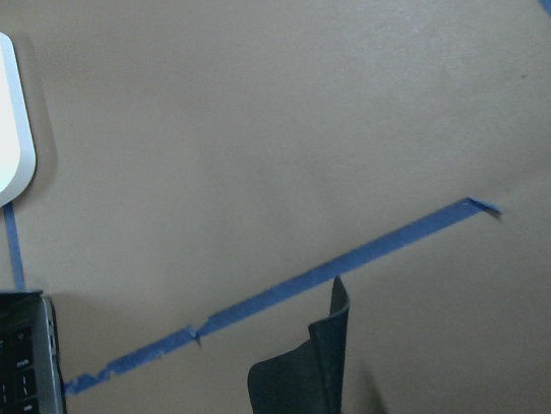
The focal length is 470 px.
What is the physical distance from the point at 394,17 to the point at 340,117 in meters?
0.071

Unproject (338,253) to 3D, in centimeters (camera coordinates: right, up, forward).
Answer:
(3.5, -2.6, 26.5)

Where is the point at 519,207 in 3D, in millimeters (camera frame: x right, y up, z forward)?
(124, 0, 234)

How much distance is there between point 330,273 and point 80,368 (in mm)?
180

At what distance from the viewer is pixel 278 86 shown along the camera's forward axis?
0.304 meters

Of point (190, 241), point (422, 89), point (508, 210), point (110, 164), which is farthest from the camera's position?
point (110, 164)

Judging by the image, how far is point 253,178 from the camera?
0.973 feet

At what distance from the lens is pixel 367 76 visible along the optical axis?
282 millimetres

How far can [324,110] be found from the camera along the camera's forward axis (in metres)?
0.288

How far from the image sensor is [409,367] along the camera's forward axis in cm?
23.9

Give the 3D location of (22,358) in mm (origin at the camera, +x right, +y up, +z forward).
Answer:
(-170, -102, 325)

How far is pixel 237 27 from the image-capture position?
0.328 meters

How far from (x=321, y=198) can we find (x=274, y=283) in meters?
0.056

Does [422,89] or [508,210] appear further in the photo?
[422,89]

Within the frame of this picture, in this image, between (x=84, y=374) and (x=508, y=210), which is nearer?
(x=508, y=210)

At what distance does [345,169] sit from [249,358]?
122 mm

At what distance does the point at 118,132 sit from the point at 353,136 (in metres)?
0.177

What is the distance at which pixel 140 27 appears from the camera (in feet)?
1.192

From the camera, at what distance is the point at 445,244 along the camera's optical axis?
0.244 metres

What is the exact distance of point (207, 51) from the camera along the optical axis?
333 millimetres

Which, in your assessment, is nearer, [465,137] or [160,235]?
[465,137]

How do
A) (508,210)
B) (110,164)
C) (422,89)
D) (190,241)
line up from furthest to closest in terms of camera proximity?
(110,164) → (190,241) → (422,89) → (508,210)

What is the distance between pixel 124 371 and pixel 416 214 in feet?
0.669
